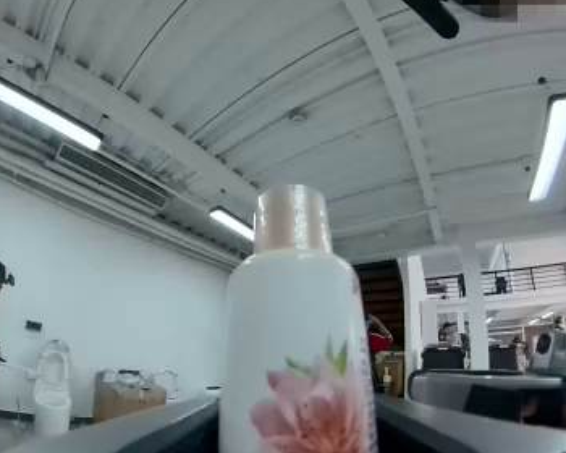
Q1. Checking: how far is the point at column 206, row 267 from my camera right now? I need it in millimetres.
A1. About 4125 mm.

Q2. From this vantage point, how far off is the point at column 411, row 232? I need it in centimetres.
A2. About 341.8 cm.

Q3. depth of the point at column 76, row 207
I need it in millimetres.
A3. About 2619 mm.

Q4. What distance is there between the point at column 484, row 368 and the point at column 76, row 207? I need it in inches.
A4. About 212.3 in.

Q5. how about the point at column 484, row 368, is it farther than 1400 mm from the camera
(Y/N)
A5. Y.

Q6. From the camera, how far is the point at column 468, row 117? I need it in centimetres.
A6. About 167.8 cm.

